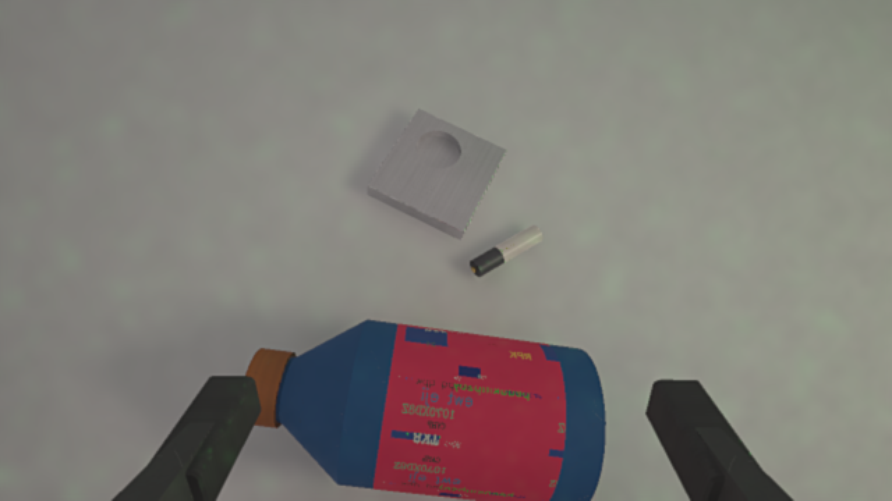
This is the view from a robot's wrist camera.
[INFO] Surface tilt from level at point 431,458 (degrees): 36
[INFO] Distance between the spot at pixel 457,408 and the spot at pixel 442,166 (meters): 0.153
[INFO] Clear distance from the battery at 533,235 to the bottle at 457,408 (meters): 0.044
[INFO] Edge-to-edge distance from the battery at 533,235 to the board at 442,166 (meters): 0.014
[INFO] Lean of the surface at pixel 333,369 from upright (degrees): 51
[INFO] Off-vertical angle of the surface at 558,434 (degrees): 78
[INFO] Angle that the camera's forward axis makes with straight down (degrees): 24
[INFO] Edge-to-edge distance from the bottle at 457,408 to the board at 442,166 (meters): 0.064
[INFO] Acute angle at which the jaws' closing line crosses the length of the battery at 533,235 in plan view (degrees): 34
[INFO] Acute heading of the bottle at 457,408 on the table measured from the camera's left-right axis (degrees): 6
